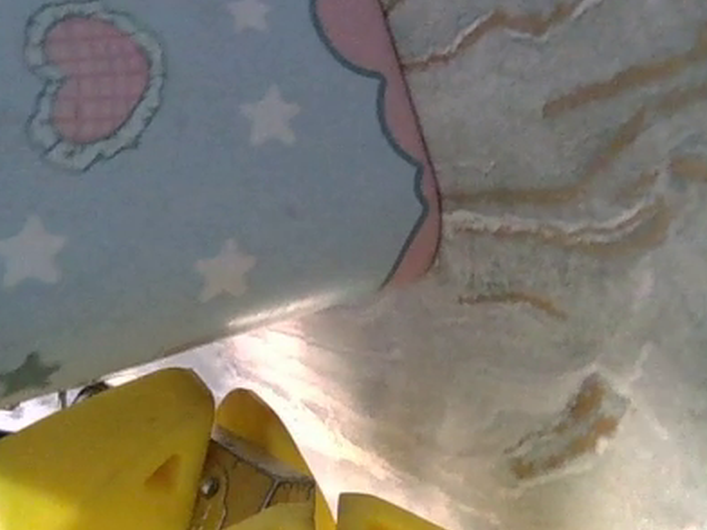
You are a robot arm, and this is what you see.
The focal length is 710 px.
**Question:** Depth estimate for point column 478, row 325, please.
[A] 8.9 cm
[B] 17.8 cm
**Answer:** [A]

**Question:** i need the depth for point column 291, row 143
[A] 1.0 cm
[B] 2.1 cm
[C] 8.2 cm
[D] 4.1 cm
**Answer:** [C]

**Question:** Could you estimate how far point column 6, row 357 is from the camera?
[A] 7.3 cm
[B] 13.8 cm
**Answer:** [A]

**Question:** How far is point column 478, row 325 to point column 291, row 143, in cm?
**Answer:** 3.2 cm.

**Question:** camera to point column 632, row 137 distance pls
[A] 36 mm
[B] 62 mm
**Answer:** [B]

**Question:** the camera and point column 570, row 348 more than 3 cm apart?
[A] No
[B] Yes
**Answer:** [B]

